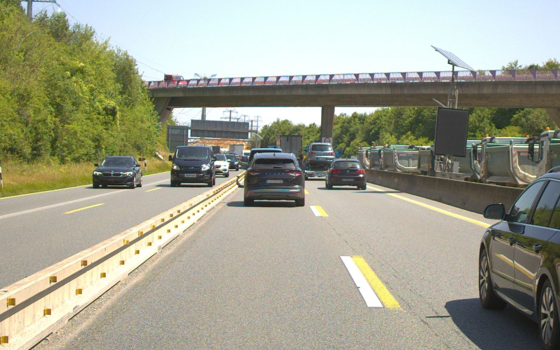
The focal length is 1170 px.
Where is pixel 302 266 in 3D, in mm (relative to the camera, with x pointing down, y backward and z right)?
(1242, -16008, 309)

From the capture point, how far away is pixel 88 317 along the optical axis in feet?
35.4

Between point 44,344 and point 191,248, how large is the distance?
32.6ft

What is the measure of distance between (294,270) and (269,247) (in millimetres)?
3684

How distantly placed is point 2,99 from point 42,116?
671cm

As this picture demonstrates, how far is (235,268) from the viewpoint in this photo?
15.7 metres

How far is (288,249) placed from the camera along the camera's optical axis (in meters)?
18.8

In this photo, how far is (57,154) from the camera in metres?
64.9

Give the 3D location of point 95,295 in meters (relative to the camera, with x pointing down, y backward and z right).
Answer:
(1.15, -11.29, -1.77)

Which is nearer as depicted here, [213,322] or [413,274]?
[213,322]

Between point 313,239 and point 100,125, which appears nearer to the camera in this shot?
point 313,239

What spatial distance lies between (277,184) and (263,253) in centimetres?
1605

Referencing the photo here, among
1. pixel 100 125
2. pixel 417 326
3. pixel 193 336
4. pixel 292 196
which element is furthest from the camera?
pixel 100 125

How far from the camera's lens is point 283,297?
40.9 ft

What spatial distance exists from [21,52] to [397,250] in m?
50.6

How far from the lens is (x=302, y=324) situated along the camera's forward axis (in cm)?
1049

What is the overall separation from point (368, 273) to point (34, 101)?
4653cm

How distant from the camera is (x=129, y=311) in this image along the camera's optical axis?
11449 millimetres

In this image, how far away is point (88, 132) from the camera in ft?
237

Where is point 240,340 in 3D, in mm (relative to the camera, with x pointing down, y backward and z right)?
(1355, -9655, -325)

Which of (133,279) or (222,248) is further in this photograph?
(222,248)

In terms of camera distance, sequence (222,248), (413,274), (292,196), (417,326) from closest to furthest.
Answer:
(417,326) → (413,274) → (222,248) → (292,196)

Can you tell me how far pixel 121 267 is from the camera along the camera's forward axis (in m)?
13.5
